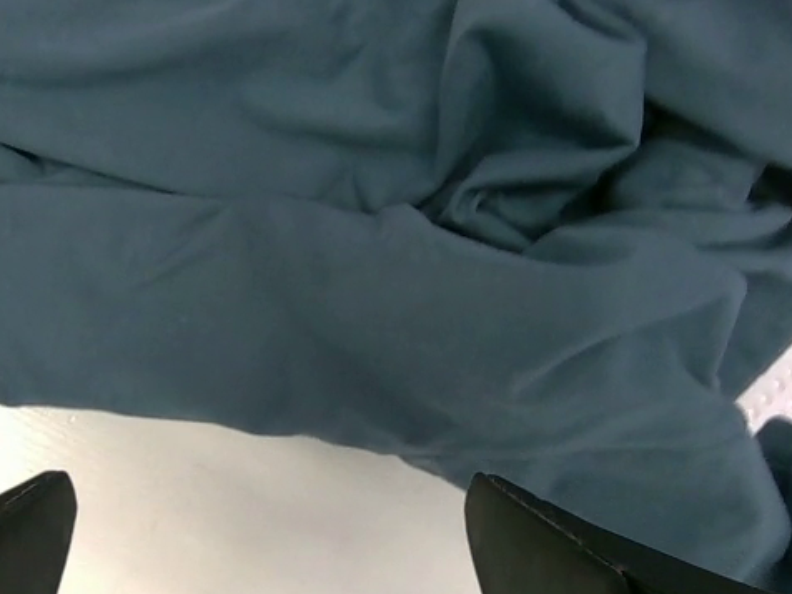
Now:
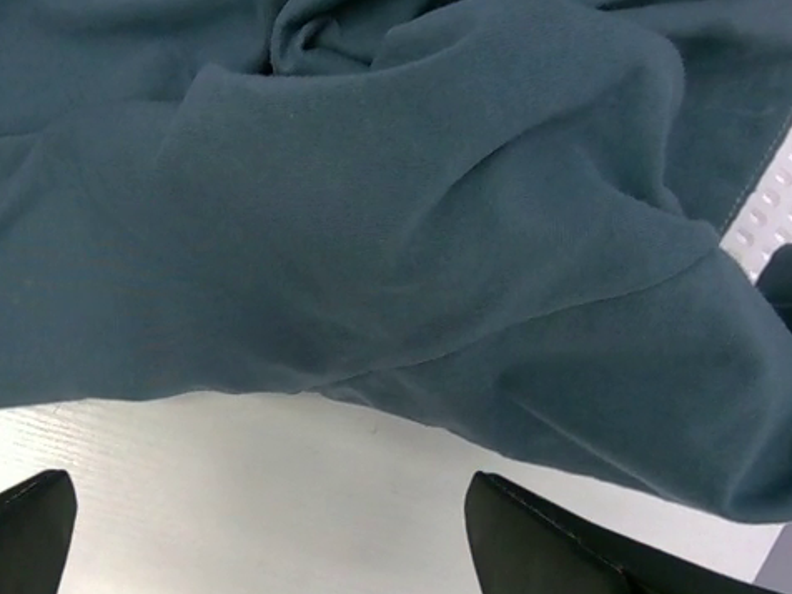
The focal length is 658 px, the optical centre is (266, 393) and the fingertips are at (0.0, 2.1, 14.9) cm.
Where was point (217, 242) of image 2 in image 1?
[373, 335]
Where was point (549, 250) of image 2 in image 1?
[634, 408]
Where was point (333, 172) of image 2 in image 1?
[493, 317]
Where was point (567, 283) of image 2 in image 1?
[639, 433]
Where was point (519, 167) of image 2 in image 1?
[628, 347]
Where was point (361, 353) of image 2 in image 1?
[459, 441]
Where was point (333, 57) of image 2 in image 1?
[498, 221]
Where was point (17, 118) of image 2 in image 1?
[205, 184]
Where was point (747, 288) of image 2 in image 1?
[760, 461]
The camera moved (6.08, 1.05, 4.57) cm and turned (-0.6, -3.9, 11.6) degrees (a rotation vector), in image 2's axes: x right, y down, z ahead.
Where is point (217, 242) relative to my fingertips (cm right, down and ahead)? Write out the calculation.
Same point in image 1: (373, 335)
Lens distortion: small
Without the rotation = (373, 335) rotated by (0.6, 3.9, -11.6) degrees = (405, 302)
Shift in x = 405 - 217 = 188 px
Pixels from centre = 405 - 266 = 139 px
Depth = (focal length * move right - pixels from centre * move ahead) / shift = (658 * 6.08 - 139 * 4.57) / 188 = (4000.64 - 635.23) / 188 = 3365.41 / 188 = 17.9 cm
Right of the camera = (x - centre x) * depth / focal length = (217 - 266) * 17.9 / 658 = -1.3 cm
Down from the camera = (y - centre y) * depth / focal length = (242 - 393) * 17.9 / 658 = -4.1 cm
Offset = (right, down, depth) - fingertips = (-1.3, -4.1, 17.9) - (0.0, 2.1, 14.9) = (-1.3, -6.2, 3.0) cm
Between the fingers? no
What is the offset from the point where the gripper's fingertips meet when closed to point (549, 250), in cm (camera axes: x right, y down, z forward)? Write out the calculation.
Same point in image 1: (634, 408)
Lens distortion: small
Without the rotation = (634, 408) rotated by (0.6, 3.9, -11.6) degrees = (690, 320)
Shift in x = 690 - 549 = 141 px
Pixels from centre = 690 - 266 = 424 px
Depth = (focal length * move right - pixels from centre * move ahead) / shift = (658 * 6.08 - 424 * 4.57) / 141 = (4000.64 - 1937.68) / 141 = 2062.96 / 141 = 14.6 cm
Right of the camera = (x - centre x) * depth / focal length = (549 - 266) * 14.6 / 658 = 6.3 cm
Down from the camera = (y - centre y) * depth / focal length = (250 - 393) * 14.6 / 658 = -3.2 cm
Offset = (right, down, depth) - fingertips = (6.3, -3.2, 14.6) - (0.0, 2.1, 14.9) = (6.3, -5.3, -0.3) cm
Between the fingers? no
